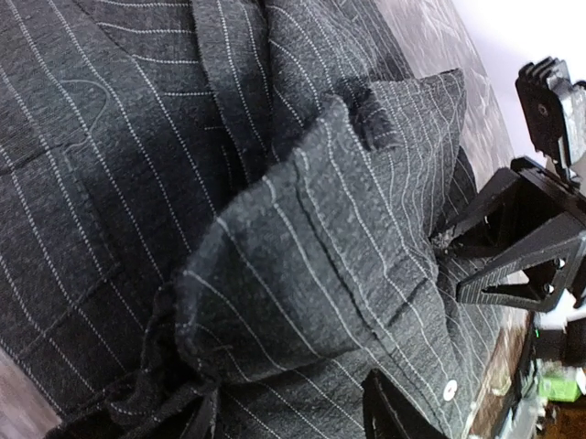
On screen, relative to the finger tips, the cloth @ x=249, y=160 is higher.
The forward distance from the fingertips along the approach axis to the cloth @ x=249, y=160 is 5 cm.
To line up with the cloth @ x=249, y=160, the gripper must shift left.
